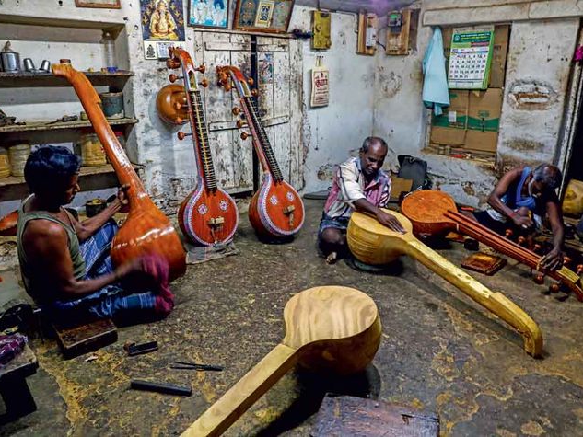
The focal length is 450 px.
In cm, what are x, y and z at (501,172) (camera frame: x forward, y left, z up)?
(529, -248, 54)

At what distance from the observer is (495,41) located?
203 inches

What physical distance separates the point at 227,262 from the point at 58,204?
168cm

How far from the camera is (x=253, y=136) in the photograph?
4.48 metres

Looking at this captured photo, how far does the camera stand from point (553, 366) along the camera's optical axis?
261cm

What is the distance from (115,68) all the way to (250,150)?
5.56 feet

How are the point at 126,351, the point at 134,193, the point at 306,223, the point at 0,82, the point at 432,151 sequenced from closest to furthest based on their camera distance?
the point at 126,351 → the point at 134,193 → the point at 0,82 → the point at 306,223 → the point at 432,151

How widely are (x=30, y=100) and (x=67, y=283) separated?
2522 millimetres

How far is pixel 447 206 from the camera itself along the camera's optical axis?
4214 mm

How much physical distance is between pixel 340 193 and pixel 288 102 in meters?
2.01

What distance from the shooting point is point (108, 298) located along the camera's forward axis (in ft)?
9.61

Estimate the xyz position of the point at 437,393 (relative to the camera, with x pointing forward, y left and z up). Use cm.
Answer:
(241, -78, -94)

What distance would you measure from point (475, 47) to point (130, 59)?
3.84 meters

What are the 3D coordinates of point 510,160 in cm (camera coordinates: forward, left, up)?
(519, -254, 67)

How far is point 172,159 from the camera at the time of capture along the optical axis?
4.91 m

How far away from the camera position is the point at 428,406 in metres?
2.32

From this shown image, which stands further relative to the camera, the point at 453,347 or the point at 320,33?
the point at 320,33

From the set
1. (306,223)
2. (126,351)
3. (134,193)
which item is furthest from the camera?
(306,223)

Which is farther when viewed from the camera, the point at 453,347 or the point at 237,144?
the point at 237,144

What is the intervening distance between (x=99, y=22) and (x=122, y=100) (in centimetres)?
77

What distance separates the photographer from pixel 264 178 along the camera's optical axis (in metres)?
4.34

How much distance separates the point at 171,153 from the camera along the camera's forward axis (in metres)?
4.89

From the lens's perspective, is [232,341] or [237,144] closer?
[232,341]
